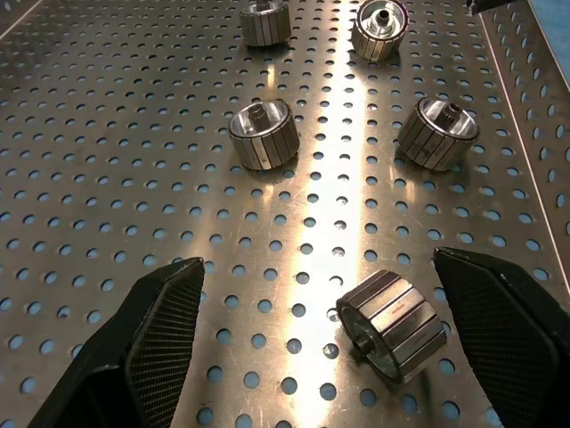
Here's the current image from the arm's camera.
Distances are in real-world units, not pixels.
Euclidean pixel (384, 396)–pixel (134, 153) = 7.1 inches
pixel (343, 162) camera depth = 7.8 inches
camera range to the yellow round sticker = not visible
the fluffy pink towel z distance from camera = not visible
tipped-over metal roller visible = yep
